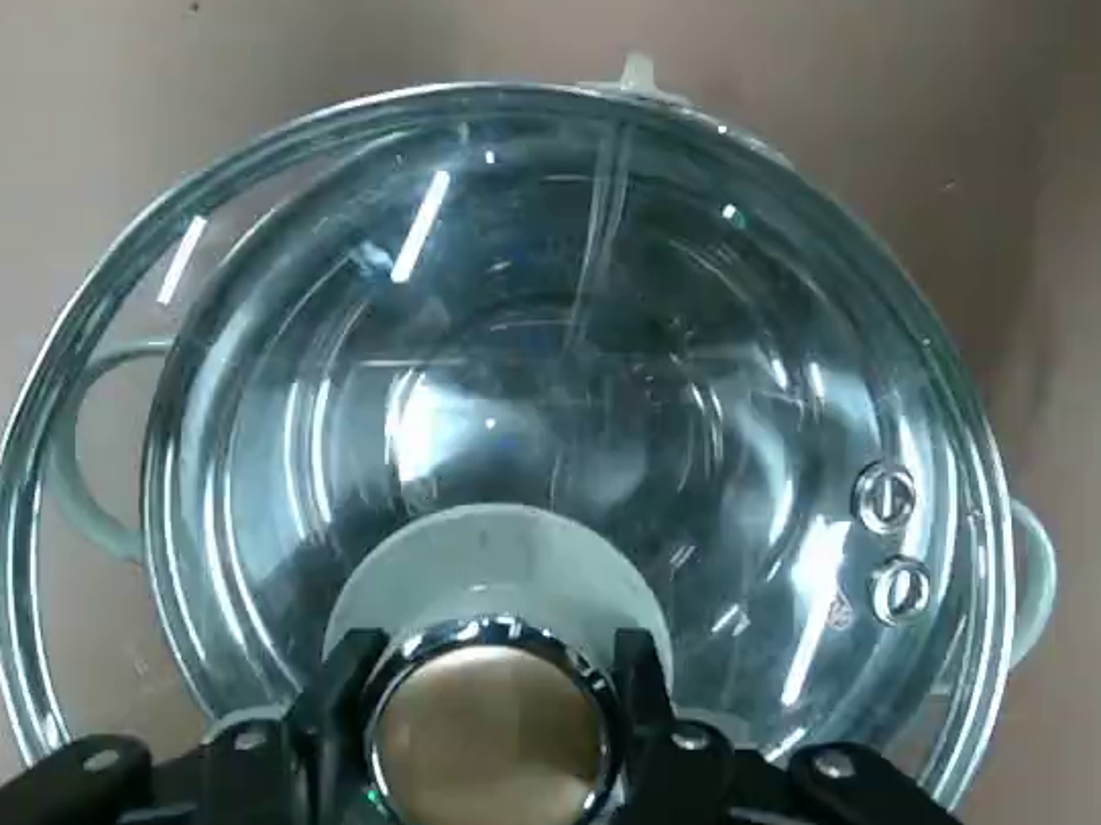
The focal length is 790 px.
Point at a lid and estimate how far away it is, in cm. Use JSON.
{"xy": [568, 302], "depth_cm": 28.5}
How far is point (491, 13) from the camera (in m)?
0.324
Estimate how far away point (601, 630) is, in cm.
14.6
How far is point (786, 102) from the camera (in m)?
0.330
